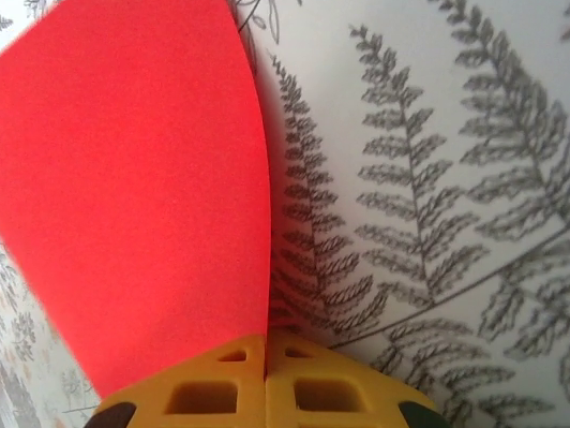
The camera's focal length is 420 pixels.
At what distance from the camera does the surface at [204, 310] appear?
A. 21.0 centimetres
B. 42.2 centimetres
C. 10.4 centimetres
C.

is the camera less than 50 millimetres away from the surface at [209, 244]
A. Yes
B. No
B.

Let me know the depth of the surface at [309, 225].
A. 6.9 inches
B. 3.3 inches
B.

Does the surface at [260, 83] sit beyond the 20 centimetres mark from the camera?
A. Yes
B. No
B.

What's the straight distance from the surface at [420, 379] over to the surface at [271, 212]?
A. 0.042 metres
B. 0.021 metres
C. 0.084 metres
A.

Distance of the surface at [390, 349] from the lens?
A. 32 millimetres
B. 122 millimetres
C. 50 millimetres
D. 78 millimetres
D.

